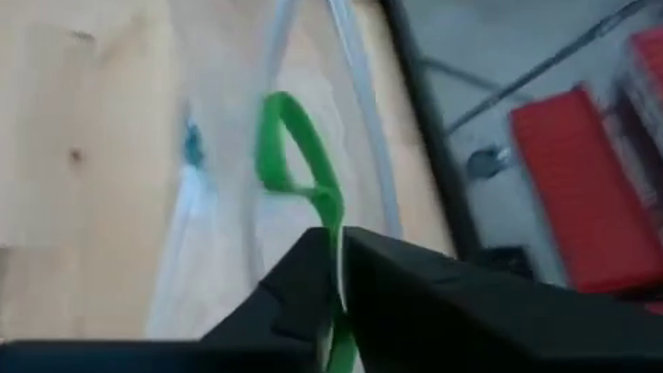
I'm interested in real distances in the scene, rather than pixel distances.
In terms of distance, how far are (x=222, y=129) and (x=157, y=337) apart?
0.503 ft

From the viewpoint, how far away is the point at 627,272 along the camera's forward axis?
1120 mm

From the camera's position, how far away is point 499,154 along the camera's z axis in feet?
5.824

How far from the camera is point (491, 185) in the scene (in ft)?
6.127

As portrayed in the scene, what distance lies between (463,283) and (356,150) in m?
0.346

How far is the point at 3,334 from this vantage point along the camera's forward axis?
7.99 inches

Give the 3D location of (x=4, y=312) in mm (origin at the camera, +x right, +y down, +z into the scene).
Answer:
(-158, 61, 207)

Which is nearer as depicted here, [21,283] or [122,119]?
[21,283]

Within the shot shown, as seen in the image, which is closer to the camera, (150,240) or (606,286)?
(150,240)

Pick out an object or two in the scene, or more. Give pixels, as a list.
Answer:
- green rubber band (296, 167)

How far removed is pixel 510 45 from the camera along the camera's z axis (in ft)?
8.970

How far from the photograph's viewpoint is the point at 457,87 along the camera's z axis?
214.2cm

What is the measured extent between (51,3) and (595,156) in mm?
1276

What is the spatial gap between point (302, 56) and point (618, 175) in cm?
106.7

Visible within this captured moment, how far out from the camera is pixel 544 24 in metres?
3.237

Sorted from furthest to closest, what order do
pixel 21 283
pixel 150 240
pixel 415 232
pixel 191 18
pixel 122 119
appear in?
1. pixel 415 232
2. pixel 191 18
3. pixel 122 119
4. pixel 150 240
5. pixel 21 283

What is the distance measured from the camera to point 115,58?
11.92 inches

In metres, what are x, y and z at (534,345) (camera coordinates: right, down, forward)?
(0.020, 0.016, 0.049)
